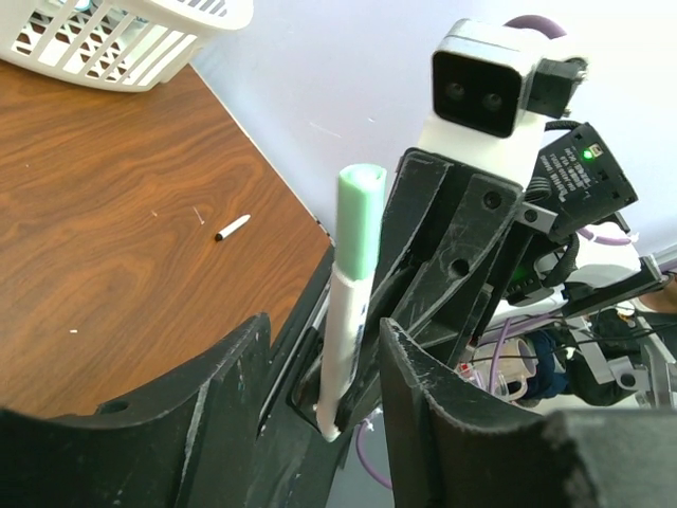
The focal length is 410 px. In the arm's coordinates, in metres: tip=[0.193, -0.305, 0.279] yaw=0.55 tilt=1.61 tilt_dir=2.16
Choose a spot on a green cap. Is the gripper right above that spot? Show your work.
Green cap: pixel (361, 200)
Spot straight below the gripper: (38, 485)
Error right in the image ~ -0.036 m (as if seen from straight overhead; perspective puts the point's pixel right of the landing spot)
Error up in the image ~ -0.006 m (as if seen from straight overhead; perspective puts the point's pixel above the landing spot)
Image right, in the arm's axes = (cos(yaw), sin(yaw)) = (cos(0.55), sin(0.55)) = (0.853, 0.523)
Image up, in the arm's axes = (-sin(yaw), cos(yaw)) = (-0.523, 0.853)
Move = error right * image right + error up * image up = -0.036 * (0.853, 0.523) + (-0.006) * (-0.523, 0.853) = (-0.028, -0.024) m
Target = tip + move = (0.193, -0.305) + (-0.028, -0.024) = (0.165, -0.329) m
Distance to move = sqrt((-0.028)**2 + (-0.024)**2) = 0.037 m
Lined up (within 0.02 m)? 0.037 >= 0.02, so no
